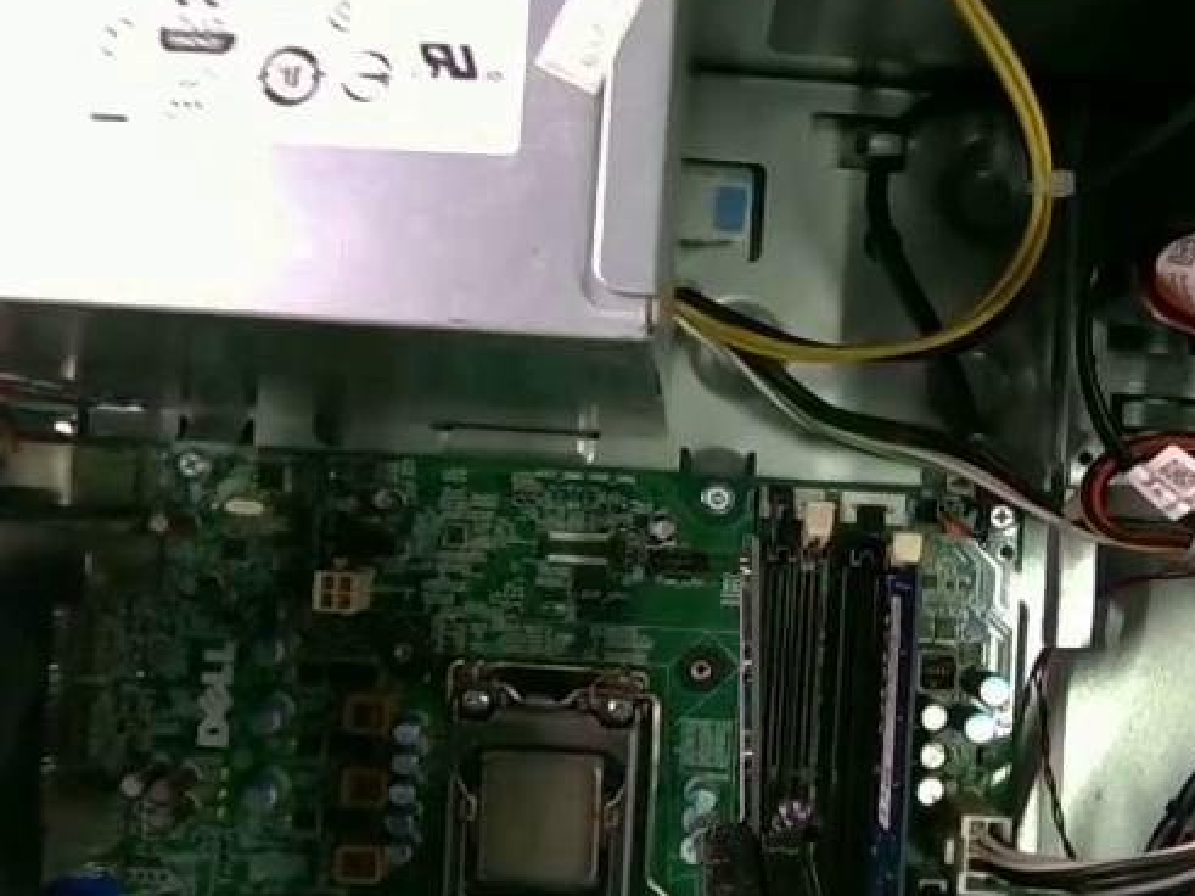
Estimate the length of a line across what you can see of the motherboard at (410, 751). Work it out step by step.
Real span ≈ 23.2 cm
Endpoints: (83, 751), (1006, 751)
Span in pixels = 1006 - 83 = 923 px
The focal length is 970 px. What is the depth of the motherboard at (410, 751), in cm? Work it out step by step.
Distance = focal length * real span / span in pixels = 970 * 23.2 / 923 = 24.4 cm
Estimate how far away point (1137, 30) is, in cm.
21.6
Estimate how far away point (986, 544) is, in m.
0.246
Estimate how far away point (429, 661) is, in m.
0.242
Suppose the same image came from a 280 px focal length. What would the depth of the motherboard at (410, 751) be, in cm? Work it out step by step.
Distance = focal length * real span / span in pixels = 280 * 23.2 / 923 = 7.0 cm
